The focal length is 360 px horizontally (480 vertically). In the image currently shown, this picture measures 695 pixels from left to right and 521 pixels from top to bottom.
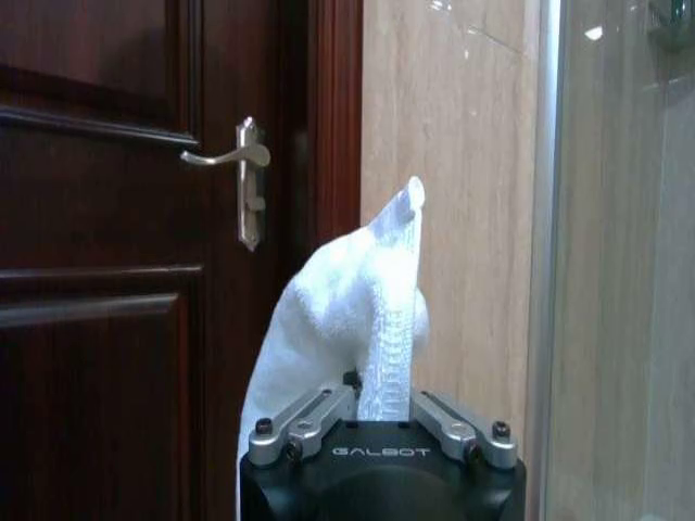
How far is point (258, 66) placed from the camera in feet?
1.708

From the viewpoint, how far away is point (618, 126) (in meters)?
0.705

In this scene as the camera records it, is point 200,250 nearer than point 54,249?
No

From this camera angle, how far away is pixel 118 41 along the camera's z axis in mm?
433

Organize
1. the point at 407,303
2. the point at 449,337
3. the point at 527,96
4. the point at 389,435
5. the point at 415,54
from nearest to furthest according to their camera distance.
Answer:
the point at 389,435
the point at 407,303
the point at 415,54
the point at 449,337
the point at 527,96

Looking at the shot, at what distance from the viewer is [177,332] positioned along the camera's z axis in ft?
1.585

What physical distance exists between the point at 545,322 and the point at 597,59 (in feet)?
1.369

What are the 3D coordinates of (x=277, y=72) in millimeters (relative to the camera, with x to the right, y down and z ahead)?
(-111, -219, 534)

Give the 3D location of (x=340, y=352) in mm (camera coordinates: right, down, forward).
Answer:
(-6, 35, 190)

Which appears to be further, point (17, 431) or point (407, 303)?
point (17, 431)

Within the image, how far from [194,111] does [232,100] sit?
2.11 inches

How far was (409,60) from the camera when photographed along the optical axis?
0.565m

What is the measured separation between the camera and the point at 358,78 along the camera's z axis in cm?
49.0

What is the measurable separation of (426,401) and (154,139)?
17.57 inches

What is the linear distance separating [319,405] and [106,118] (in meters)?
0.433

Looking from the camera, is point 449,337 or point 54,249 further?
point 449,337

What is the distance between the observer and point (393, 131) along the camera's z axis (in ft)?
1.814

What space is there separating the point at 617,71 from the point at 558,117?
11.2 cm

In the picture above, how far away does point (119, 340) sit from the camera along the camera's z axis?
17.68 inches

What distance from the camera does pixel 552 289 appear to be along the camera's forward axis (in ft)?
2.508

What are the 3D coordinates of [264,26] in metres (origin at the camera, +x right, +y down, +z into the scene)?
(-0.128, -0.264, 0.521)

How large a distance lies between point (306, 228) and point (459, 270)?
30.6cm

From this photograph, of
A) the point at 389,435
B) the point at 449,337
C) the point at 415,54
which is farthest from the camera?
the point at 449,337
